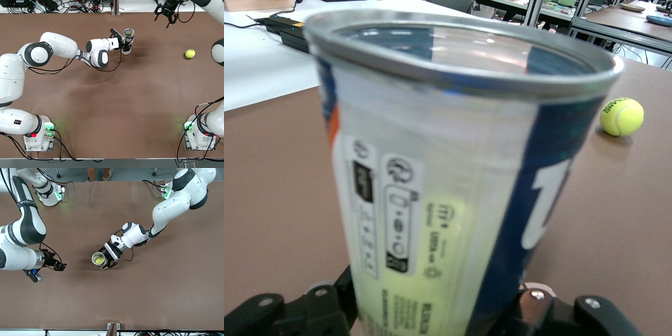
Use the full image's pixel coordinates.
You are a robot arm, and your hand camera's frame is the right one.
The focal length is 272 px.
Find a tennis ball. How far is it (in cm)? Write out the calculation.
Location: (622, 116)
Edges: (620, 98), (623, 136)
Size in the image = √((623 − 620)² + (136 − 98)²) = 38 px
True size ≈ 6.8 cm
Distance = focal length × true size ÷ size in the image = 272 × 6.8 ÷ 38 = 48.7 cm
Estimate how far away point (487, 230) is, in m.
0.080
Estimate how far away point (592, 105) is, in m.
0.068
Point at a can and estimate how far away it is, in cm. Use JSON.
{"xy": [455, 182], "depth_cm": 7.2}
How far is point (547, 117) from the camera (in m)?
0.064
